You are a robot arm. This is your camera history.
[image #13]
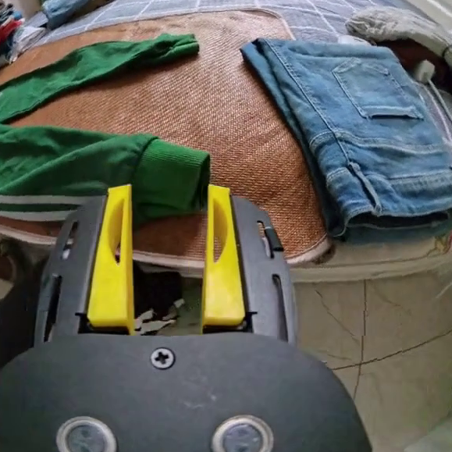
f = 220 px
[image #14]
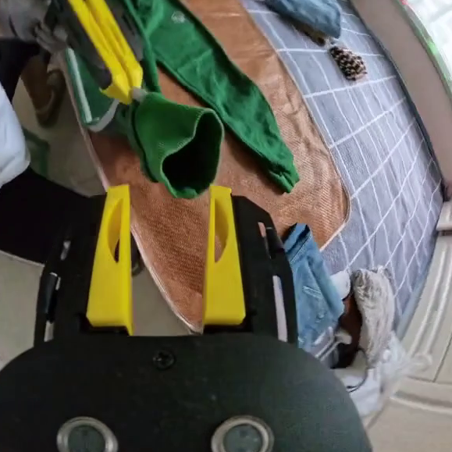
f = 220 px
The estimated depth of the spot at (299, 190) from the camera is 69 cm.
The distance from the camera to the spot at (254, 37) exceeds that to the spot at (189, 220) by 12 cm.
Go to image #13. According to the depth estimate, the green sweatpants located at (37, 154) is 28 cm from the camera.
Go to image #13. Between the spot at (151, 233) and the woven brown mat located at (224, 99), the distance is 25 cm.
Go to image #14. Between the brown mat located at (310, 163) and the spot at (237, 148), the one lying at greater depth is the brown mat located at (310, 163).
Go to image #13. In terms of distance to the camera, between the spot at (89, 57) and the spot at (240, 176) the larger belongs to the spot at (89, 57).
